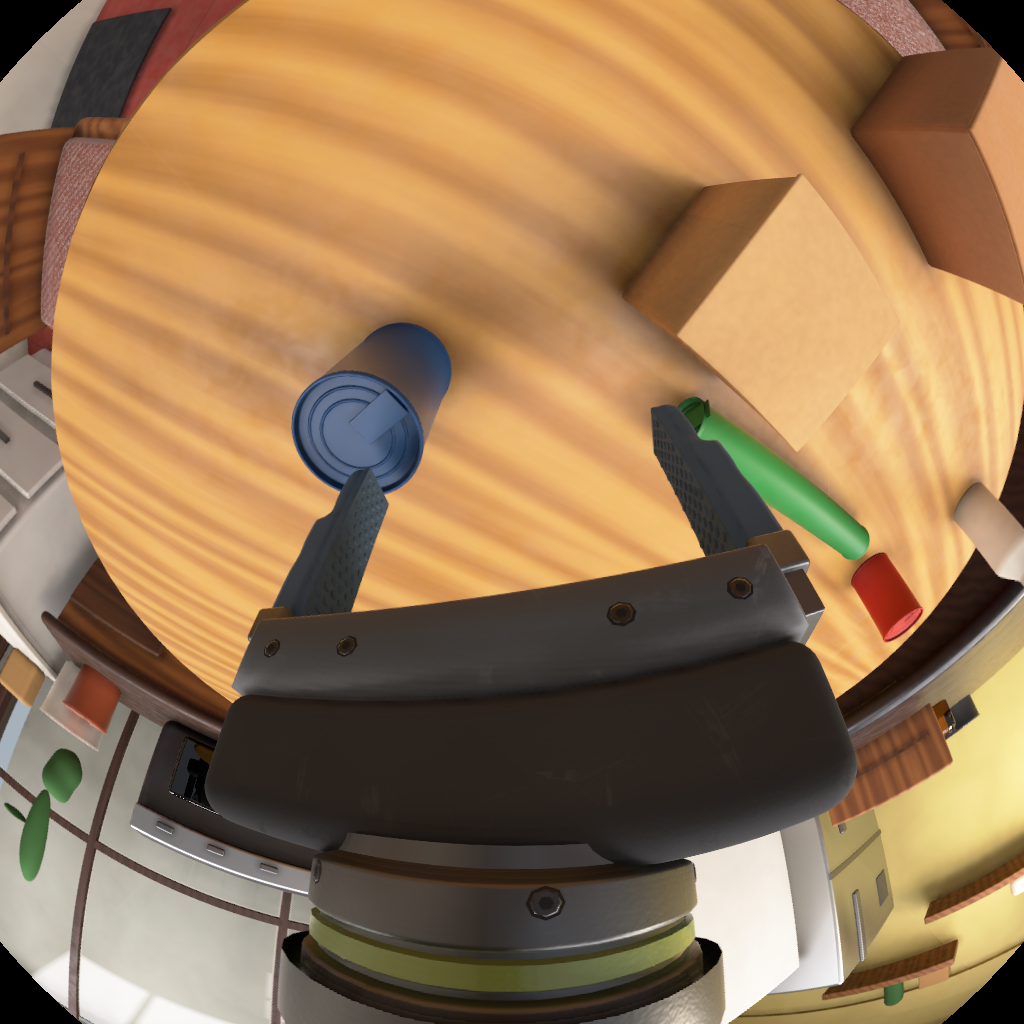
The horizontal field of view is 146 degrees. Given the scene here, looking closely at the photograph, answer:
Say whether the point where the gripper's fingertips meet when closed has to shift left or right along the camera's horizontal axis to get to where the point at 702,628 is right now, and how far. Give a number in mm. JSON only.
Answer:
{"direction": "right", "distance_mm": 30}

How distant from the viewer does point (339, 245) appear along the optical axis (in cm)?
18.0

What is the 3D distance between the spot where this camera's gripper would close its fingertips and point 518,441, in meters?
0.11

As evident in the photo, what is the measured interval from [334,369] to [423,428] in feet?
0.15

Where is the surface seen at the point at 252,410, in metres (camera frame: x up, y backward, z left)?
(0.073, -0.244, 0.188)

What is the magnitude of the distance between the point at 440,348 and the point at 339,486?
9.9 centimetres

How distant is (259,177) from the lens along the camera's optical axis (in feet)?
0.47

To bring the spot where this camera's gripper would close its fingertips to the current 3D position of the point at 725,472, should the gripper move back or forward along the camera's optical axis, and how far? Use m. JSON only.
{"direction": "back", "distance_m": 0.053}

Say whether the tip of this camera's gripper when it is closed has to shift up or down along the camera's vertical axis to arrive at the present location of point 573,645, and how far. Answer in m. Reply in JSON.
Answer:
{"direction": "down", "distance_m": 0.042}

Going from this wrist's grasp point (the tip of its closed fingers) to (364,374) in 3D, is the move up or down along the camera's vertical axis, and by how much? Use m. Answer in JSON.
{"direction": "up", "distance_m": 0.033}

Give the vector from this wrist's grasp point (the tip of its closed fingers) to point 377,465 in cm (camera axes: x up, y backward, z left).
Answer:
(0.0, -2.1, 6.0)

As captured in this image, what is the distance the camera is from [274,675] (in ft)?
0.22

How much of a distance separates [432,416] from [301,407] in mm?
62

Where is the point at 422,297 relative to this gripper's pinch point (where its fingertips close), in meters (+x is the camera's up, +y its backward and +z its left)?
(0.101, -0.050, 0.050)

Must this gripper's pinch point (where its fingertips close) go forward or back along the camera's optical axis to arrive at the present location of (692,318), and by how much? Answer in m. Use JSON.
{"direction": "back", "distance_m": 0.028}

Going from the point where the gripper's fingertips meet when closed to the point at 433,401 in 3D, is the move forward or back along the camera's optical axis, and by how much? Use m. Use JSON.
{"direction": "forward", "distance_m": 0.032}

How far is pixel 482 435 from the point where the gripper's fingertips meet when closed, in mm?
113

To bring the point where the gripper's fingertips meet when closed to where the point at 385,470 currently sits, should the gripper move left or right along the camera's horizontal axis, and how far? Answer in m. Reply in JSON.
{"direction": "left", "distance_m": 0.057}

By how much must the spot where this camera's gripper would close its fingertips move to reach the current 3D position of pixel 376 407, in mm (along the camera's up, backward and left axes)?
(22, -1, 54)

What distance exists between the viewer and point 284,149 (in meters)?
0.14
